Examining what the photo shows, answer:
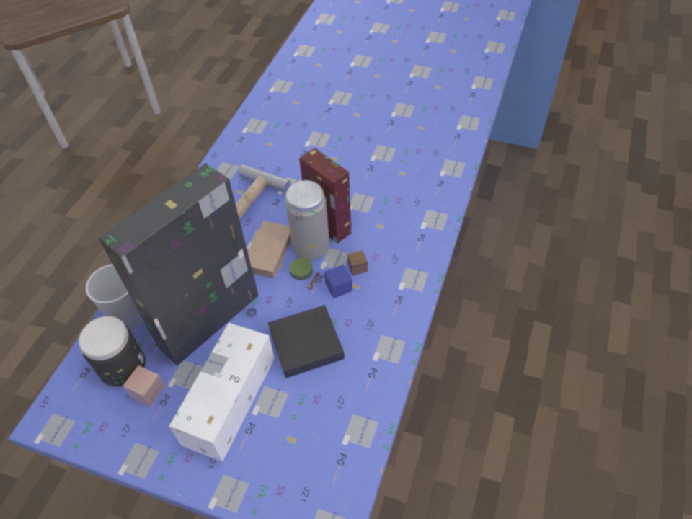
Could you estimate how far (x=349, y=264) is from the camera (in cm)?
113.4

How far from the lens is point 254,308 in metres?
1.092

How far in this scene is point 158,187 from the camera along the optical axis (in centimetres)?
227.5

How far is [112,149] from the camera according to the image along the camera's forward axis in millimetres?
2408

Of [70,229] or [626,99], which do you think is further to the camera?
[626,99]

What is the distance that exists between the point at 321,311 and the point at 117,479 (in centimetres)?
40.4

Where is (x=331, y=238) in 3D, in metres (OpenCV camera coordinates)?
(-0.027, -0.041, 1.187)

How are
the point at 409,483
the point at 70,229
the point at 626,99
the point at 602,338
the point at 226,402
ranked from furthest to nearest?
1. the point at 626,99
2. the point at 70,229
3. the point at 602,338
4. the point at 409,483
5. the point at 226,402

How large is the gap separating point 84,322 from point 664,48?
2.564 meters

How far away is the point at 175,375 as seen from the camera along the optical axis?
1.025m

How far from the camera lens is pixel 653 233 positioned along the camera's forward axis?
2067mm

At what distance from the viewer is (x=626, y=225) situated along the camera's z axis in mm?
2090

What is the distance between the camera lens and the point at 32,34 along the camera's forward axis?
6.850 feet

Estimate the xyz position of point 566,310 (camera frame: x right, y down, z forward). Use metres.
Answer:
(0.670, 0.155, 1.895)

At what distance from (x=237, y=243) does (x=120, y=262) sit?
0.204 metres

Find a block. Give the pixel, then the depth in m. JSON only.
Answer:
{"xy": [144, 386], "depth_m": 0.972}

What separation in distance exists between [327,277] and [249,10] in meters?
2.296

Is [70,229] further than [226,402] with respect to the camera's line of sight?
Yes
